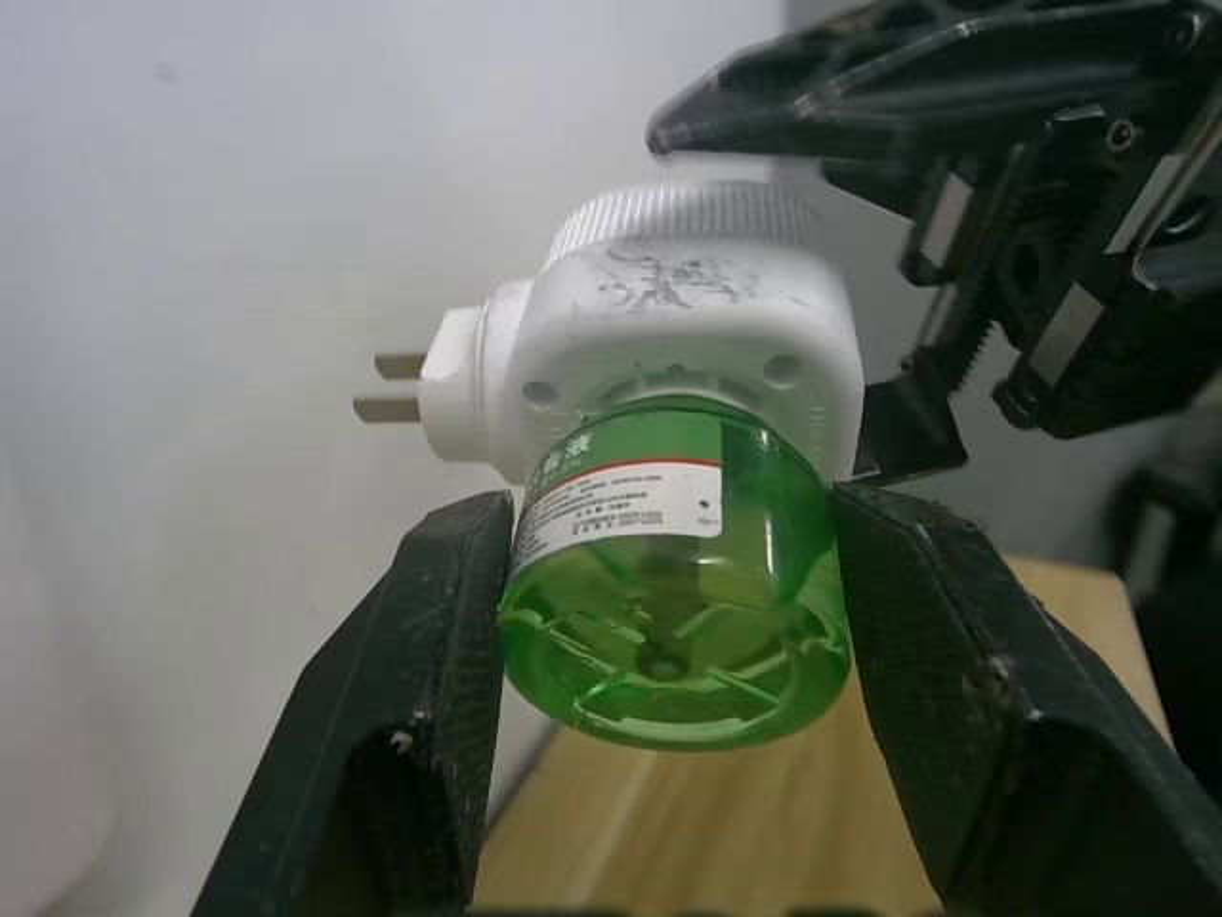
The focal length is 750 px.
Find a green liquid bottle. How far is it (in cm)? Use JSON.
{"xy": [673, 575], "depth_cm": 7.8}
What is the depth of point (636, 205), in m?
0.111
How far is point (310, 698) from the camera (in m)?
0.064
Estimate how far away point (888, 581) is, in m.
0.078
